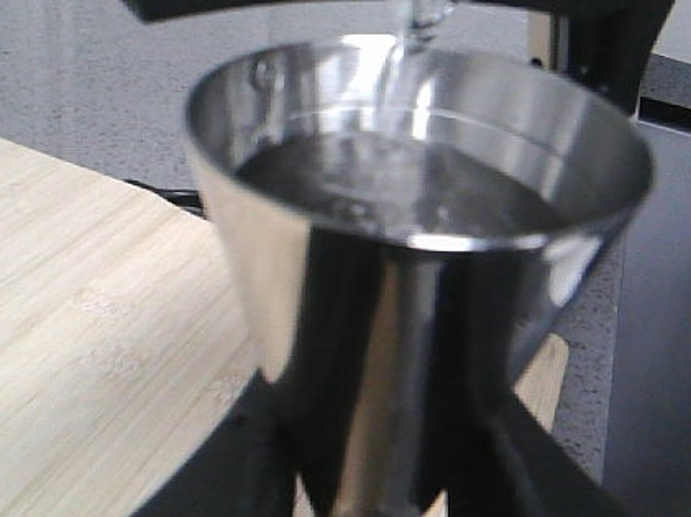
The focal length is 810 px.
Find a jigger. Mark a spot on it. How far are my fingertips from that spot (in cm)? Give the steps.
Where the fingertips would meet: pixel (375, 419), depth ≈ 11.6 cm
Jigger: pixel (398, 333), depth ≈ 6.7 cm
Forward = object depth − fingertip depth = 6.7 − 11.6 = -4.9 cm
Right of the fingertips ≈ 0.2 cm
Down from the fingertips ≈ -2.1 cm
Distance = √(forward² + right² + down²) = √((-4.9)² + 0.2² + (-2.1)²) = 5.3 cm
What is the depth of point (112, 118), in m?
0.429
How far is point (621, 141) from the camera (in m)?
0.084
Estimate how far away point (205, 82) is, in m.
0.086
